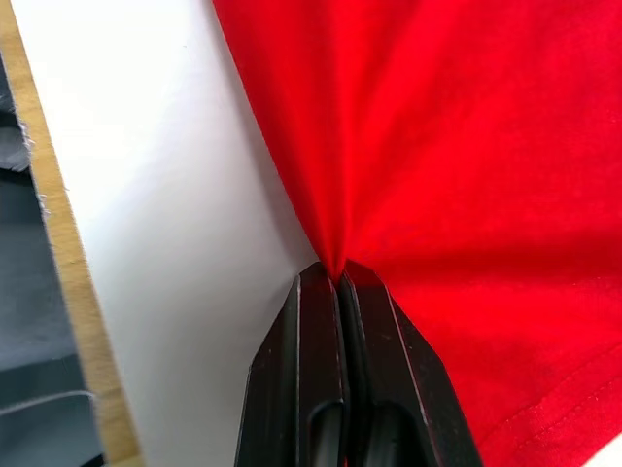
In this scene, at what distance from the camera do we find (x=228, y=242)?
0.328 ft

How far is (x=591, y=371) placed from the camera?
0.333 feet

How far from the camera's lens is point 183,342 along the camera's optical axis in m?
0.095

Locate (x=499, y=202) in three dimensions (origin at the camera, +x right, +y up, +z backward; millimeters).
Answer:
(51, 8, -104)

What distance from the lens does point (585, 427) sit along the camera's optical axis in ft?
0.317

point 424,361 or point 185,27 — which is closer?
point 424,361

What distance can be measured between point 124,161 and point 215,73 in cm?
3.5

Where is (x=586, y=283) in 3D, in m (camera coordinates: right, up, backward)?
(0.076, -0.015, -0.105)

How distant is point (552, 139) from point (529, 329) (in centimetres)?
5.6

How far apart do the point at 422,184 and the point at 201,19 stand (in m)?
0.081

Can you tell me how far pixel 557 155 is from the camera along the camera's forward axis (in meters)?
0.112

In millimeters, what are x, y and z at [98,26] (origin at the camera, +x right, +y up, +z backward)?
(-62, 59, -109)

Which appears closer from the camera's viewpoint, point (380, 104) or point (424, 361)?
point (424, 361)

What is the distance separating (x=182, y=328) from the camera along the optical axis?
95mm

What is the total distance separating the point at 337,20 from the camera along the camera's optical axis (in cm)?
10.0

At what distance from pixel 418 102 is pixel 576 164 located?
2.10 inches

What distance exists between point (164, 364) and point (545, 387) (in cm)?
9.7

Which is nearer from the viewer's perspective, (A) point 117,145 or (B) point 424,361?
(B) point 424,361

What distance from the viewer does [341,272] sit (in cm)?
8.6

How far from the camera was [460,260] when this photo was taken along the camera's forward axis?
100mm

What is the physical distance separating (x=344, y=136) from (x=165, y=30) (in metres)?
0.064
